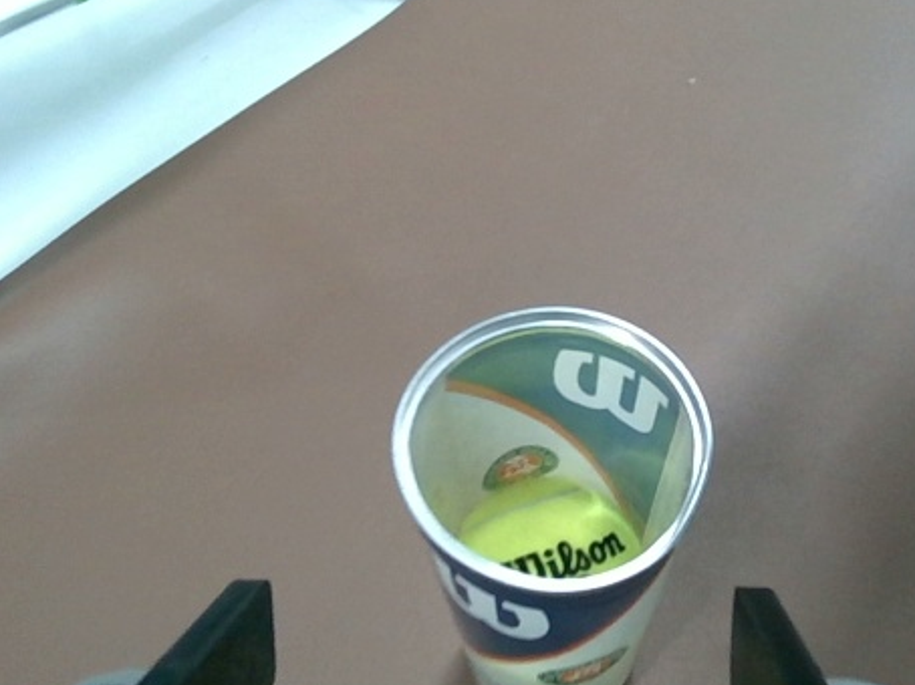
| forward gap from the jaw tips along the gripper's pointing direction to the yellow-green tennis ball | 4.0 inches |
